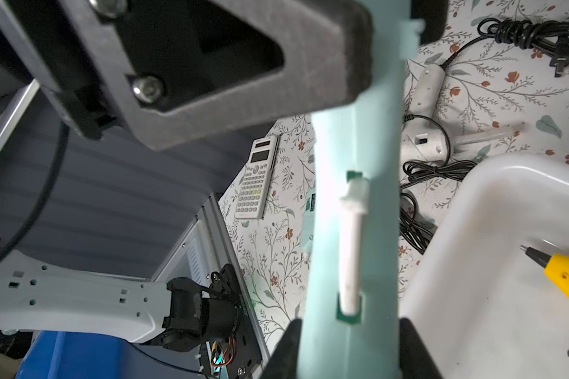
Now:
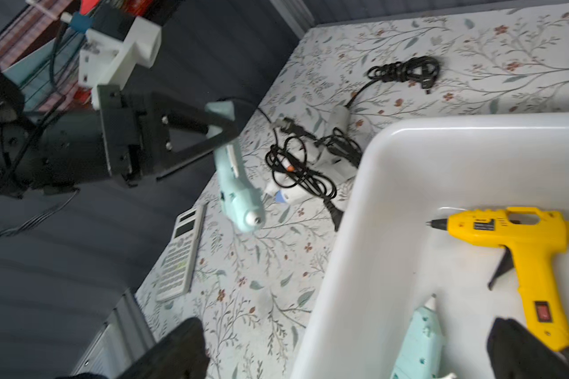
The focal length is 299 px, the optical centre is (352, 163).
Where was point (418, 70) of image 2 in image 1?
[552, 39]
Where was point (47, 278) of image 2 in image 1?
[151, 178]
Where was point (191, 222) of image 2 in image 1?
[266, 152]
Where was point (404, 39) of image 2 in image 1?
out of view
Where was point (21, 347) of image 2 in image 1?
[137, 225]
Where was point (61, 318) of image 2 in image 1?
[163, 209]
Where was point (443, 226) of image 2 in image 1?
[542, 263]
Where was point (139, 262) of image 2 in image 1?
[221, 174]
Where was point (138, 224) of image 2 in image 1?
[221, 142]
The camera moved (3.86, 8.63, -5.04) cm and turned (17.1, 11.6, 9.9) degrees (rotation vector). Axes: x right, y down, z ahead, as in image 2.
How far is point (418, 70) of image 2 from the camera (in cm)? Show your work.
Match in image 1: (552, 39)
Lens distortion: small, but non-square pixels can throw off triangulation
Depth: about 50.7 cm
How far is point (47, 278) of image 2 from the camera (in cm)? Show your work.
Match in image 1: (151, 178)
Lens distortion: small, but non-square pixels can throw off triangulation
Depth: about 54.1 cm
